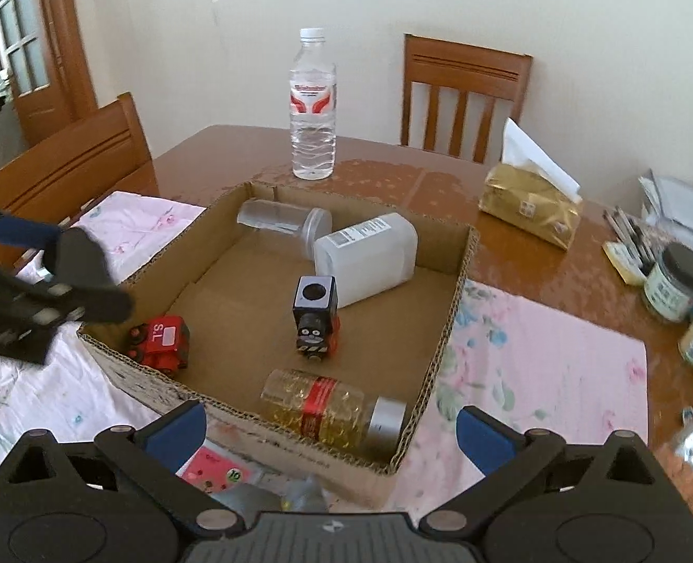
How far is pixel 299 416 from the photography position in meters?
0.227

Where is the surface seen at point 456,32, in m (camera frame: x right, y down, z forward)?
(0.336, -0.760, 0.970)

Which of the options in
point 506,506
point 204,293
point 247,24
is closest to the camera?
point 506,506

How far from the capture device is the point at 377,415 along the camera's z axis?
0.736 feet

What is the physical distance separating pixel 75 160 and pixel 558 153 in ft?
4.227

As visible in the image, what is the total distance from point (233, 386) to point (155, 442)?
0.207 meters

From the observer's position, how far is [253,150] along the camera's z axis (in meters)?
0.640

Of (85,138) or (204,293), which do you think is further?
(85,138)

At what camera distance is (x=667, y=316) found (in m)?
0.341

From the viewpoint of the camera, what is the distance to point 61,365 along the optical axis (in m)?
0.306

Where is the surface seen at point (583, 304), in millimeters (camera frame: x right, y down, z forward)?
(262, 20, 373)

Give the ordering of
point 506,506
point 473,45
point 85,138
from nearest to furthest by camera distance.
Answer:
point 506,506 < point 85,138 < point 473,45

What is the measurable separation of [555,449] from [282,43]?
144.8cm

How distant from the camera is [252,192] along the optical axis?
0.411 meters

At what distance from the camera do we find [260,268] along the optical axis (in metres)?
0.388

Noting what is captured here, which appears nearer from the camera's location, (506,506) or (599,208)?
(506,506)

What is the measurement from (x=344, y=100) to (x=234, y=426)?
1.271 m

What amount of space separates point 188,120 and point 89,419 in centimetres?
161.7

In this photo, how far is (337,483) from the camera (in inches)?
8.13

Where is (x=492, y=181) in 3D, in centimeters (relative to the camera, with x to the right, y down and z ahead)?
(18.6, -12.9, 46.3)

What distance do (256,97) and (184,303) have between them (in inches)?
50.03

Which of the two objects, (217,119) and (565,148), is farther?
(217,119)

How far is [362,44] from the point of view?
1103mm
